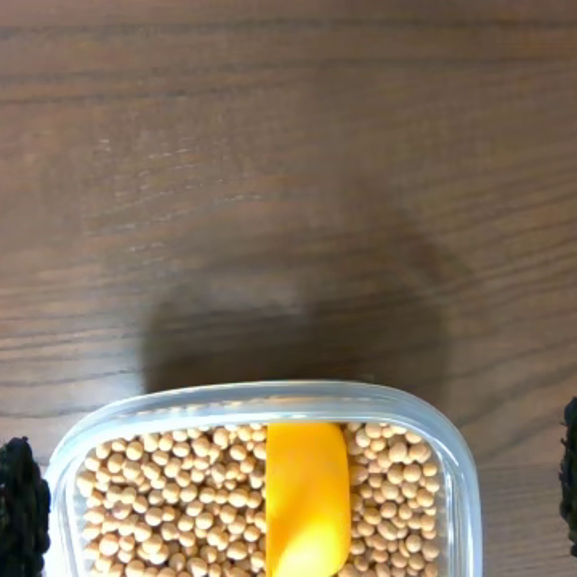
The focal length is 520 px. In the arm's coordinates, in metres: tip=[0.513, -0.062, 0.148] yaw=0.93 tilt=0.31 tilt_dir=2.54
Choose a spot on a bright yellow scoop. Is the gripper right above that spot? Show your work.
Bright yellow scoop: at (308, 465)
Going straight down, the gripper lands at: (289, 321)
Gap right in the image ≈ 0.008 m
Gap up in the image ≈ -0.040 m
Image right, in the arm's axes = (cos(yaw), sin(yaw)) = (cos(0.93), sin(0.93)) = (0.598, 0.802)
Image up, in the arm's axes = (-sin(yaw), cos(yaw)) = (-0.802, 0.598)
Move = gap right × image right + gap up × image up = 0.008 × (0.598, 0.802) + (-0.040) × (-0.802, 0.598) = (0.037, -0.018) m
Goal = tip + move = (0.513, -0.062) + (0.037, -0.018) = (0.550, -0.080) m
Distance to move = √(0.037² + (-0.018)²) = 0.041 m
Lined up (within 0.02 m)? 0.041 ≥ 0.02, so no
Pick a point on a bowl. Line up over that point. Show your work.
Bowl: at (279, 401)
Going straight down, the gripper lands at: (289, 321)
Gap right in the image ≈ -0.003 m
Gap up in the image ≈ -0.016 m
Image right, in the arm's axes = (cos(yaw), sin(yaw)) = (cos(0.93), sin(0.93)) = (0.598, 0.802)
Image up, in the arm's axes = (-sin(yaw), cos(yaw)) = (-0.802, 0.598)
Move = gap right × image right + gap up × image up = -0.003 × (0.598, 0.802) + (-0.016) × (-0.802, 0.598) = (0.011, -0.012) m
Goal = tip + move = (0.513, -0.062) + (0.011, -0.012) = (0.524, -0.074) m
Distance to move = √(0.011² + (-0.012)²) = 0.016 m
Lined up before the move (within 0.02 m)? 0.016 < 0.02, so yes
